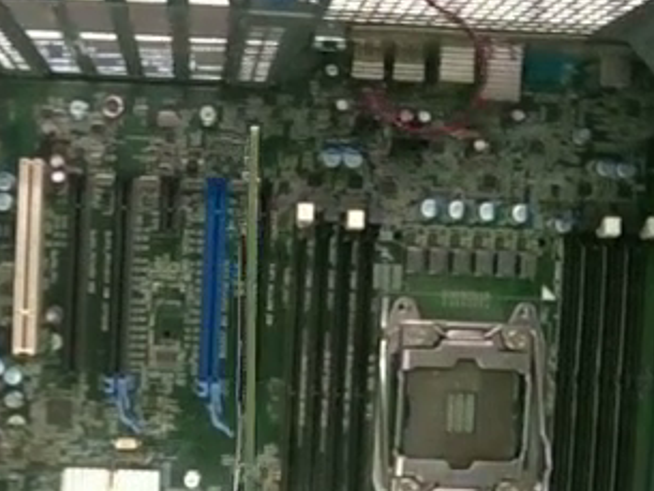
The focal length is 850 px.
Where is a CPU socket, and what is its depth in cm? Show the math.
Location: (462, 404)
Endpoints: (378, 409), (543, 409)
Size in pixels = 543 − 378 = 165 px
Actual size ≈ 7.7 cm
Distance = focal length × actual size / size in pixels = 850 × 7.7 / 165 = 39.7 cm
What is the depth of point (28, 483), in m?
0.388
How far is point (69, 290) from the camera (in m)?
0.377
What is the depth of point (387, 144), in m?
0.386
